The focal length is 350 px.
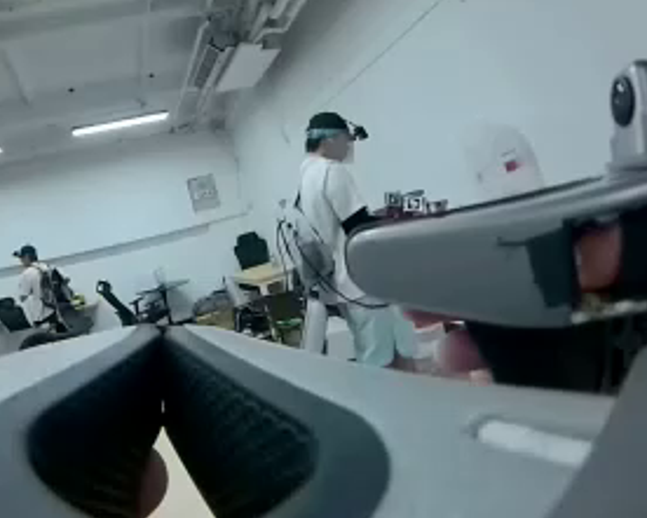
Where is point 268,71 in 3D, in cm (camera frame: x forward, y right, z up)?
(395.4, -53.7, 224.7)

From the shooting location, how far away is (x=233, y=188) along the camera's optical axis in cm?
557.6

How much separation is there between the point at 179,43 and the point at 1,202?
353.5 centimetres

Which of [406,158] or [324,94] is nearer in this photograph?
[406,158]

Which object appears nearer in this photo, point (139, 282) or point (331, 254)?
point (331, 254)

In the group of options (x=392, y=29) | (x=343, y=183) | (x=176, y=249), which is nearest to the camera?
(x=343, y=183)

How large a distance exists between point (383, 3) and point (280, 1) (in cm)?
81.2

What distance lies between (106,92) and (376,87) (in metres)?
3.21

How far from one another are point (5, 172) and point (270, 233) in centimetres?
412.5

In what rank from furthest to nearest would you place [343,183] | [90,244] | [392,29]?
[90,244] > [392,29] > [343,183]

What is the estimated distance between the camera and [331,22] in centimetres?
282.2

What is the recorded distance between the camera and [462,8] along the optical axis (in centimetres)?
194.7

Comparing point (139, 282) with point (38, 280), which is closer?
point (38, 280)

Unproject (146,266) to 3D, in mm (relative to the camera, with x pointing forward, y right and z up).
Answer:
(4887, -2527, -208)

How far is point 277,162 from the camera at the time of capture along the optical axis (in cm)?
451.1

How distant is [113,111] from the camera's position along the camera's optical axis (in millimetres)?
3567

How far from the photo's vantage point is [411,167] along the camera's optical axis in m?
2.81

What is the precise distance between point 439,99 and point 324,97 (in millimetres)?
1308

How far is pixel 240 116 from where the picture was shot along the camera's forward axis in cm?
495.1

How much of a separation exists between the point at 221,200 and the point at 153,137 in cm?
150.2

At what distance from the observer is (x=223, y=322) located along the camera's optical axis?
500.8 cm

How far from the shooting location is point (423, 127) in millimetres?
2584

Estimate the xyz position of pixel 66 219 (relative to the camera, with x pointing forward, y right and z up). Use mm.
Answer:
(4180, -3578, 397)
